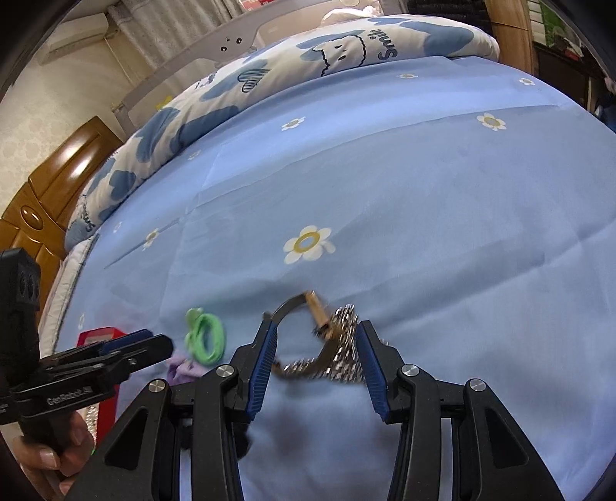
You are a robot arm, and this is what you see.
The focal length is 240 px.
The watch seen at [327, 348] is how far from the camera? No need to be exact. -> 15 cm
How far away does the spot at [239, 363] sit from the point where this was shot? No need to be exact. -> 8 cm
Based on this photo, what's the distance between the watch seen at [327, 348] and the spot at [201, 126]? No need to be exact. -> 72 cm
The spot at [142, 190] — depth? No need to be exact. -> 60 cm
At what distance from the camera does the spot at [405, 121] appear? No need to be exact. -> 27 cm
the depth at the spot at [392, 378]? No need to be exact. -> 7 cm
